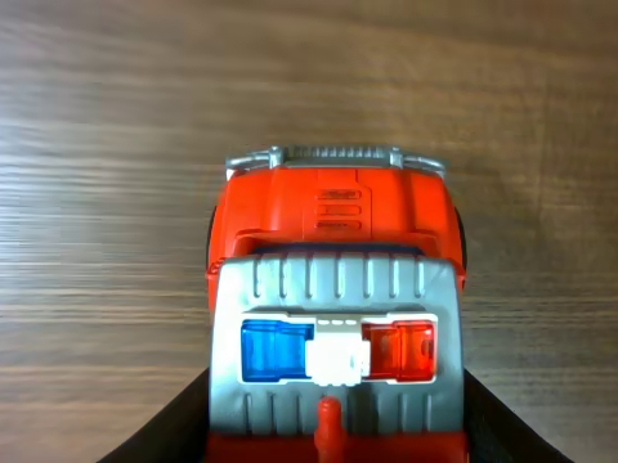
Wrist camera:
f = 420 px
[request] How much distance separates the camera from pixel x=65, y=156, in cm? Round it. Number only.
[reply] 14
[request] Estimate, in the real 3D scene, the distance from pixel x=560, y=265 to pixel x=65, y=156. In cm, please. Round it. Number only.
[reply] 18
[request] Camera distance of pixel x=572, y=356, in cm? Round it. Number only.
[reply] 16
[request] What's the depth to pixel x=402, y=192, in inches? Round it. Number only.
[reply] 3
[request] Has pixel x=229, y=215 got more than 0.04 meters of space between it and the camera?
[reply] yes
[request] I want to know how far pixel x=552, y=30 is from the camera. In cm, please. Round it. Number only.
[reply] 14
